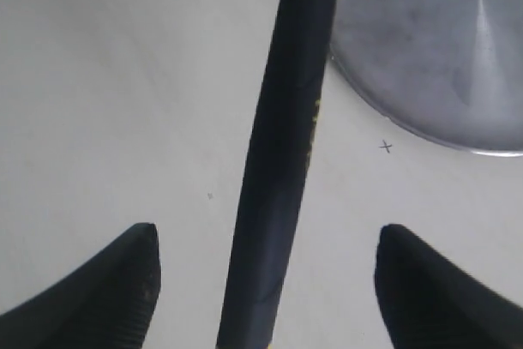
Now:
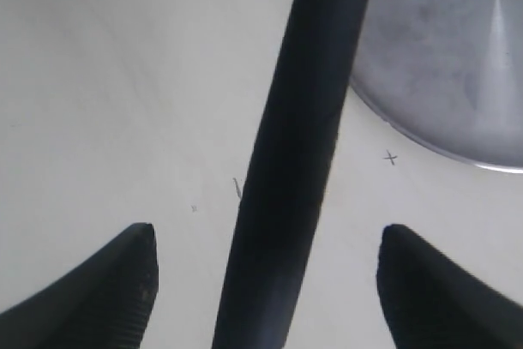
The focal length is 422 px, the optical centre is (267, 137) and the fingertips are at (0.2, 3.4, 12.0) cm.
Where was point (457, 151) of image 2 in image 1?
[449, 139]
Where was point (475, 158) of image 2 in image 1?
[468, 144]
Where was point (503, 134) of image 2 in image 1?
[493, 122]
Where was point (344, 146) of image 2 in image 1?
[340, 135]
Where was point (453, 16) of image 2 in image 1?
[440, 18]
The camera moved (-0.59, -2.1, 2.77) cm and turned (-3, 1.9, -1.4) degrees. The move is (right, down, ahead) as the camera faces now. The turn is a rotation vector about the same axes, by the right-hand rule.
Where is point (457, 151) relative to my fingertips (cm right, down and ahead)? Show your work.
Same point in image 1: (449, 139)
Lens distortion: small
With the camera's turn undone = (449, 139) rotated by (3, -1.9, 1.4) degrees = (433, 121)
Shift in y = 121 - 151 = -30 px
Pixels from centre = 121 - 137 = -16 px
Depth = (focal length · move down - pixels from centre · move ahead) / shift = (422 · (-2.1) - (-16) · 2.77) / (-30) = (-886.2 - (-44.32)) / (-30) = -841.88 / (-30) = 28.1 cm
Right of the camera = (x - centre x) · depth / focal length = (457 - 267) · 28.1 / 422 = 12.7 cm
Down from the camera = (y - centre y) · depth / focal length = (151 - 137) · 28.1 / 422 = 0.9 cm
Offset = (right, down, depth) - fingertips = (12.7, 0.9, 28.1) - (0.2, 3.4, 12.0) = (12.5, -2.5, 16.1) cm
Would closing now pinch that exact spot? no
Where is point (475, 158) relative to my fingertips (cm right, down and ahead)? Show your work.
Same point in image 1: (468, 144)
Lens distortion: small
With the camera's turn undone = (468, 144) rotated by (3, -1.9, 1.4) degrees = (451, 127)
Shift in y = 127 - 158 = -31 px
Pixels from centre = 127 - 137 = -10 px
Depth = (focal length · move down - pixels from centre · move ahead) / shift = (422 · (-2.1) - (-10) · 2.77) / (-31) = (-886.2 - (-27.7)) / (-31) = -858.5 / (-31) = 27.7 cm
Right of the camera ≈ 13.5 cm
Down from the camera ≈ 1.4 cm
Offset = (right, down, depth) - fingertips = (13.5, 1.4, 27.7) - (0.2, 3.4, 12.0) = (13.3, -2.0, 15.7) cm
Would closing now pinch that exact spot? no
